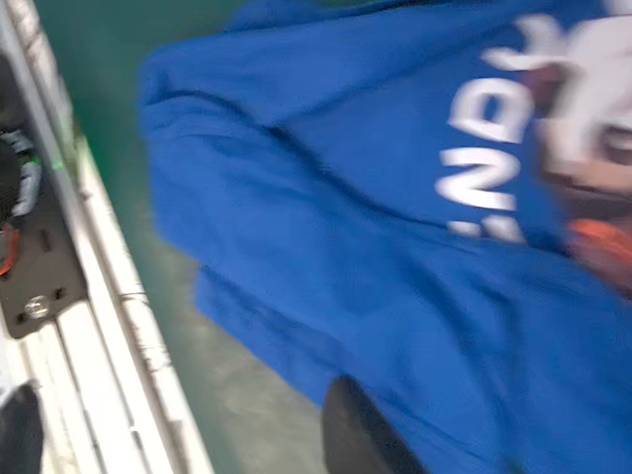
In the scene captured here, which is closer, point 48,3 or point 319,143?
point 319,143

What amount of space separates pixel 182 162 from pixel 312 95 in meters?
0.09

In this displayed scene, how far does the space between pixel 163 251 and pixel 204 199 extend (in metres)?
0.04

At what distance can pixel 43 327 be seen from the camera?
324 mm

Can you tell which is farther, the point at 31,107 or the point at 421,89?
the point at 31,107

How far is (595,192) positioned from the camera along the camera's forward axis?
0.911ft

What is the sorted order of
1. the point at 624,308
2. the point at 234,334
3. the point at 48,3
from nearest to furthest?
1. the point at 624,308
2. the point at 234,334
3. the point at 48,3

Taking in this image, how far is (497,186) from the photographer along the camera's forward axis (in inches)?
11.18

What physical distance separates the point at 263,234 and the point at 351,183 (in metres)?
0.06

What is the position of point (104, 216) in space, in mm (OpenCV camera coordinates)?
(-141, -11, 320)

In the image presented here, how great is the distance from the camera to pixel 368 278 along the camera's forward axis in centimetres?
28.3

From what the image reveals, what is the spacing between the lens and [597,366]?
275mm

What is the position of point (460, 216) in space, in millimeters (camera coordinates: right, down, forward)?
(68, -13, 287)

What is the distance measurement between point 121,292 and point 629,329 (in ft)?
0.84

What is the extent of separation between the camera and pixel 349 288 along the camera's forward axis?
283 mm

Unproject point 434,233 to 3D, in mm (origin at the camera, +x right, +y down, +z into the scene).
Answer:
(56, -4, 286)

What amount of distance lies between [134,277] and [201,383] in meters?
0.07

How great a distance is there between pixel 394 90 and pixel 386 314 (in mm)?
110

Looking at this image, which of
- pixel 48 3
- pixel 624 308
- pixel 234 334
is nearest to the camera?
pixel 624 308

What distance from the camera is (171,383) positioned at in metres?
0.31

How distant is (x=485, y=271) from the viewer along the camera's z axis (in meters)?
0.28

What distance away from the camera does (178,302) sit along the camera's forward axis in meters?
0.31

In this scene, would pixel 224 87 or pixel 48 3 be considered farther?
pixel 48 3
